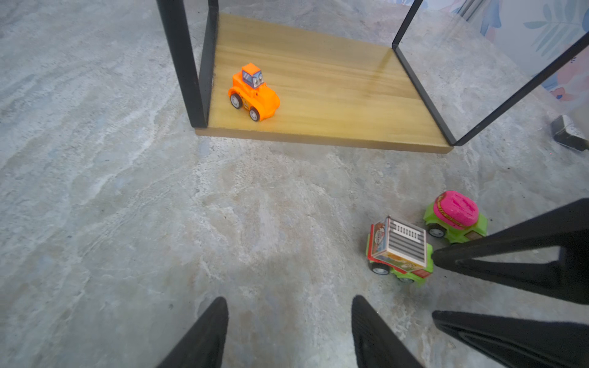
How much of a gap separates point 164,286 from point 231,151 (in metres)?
0.111

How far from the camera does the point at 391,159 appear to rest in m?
0.230

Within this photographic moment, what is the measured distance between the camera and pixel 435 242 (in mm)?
190

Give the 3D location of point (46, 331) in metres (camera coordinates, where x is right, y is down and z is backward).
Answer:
(-0.131, 0.072, -0.111)

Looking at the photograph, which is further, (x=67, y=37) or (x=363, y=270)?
(x=67, y=37)

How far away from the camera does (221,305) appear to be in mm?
87

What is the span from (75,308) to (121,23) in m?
0.286

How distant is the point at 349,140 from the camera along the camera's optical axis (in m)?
0.218

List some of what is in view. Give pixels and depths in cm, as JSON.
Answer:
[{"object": "pink-green car", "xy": [456, 216], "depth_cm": 17.0}, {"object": "marble tabletop", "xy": [127, 191], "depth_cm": 15.4}, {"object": "orange car", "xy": [253, 92], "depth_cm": 18.5}]

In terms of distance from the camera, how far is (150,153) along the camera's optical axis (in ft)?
0.565

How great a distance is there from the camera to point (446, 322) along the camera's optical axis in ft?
0.388

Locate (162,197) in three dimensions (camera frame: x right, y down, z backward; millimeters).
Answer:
(-97, 7, -157)

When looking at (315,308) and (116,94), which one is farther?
(116,94)

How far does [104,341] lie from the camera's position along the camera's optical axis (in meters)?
0.113

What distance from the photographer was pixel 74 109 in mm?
176

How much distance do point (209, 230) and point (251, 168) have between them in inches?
2.43

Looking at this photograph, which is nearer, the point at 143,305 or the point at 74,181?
the point at 143,305

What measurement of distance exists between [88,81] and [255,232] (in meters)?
0.209
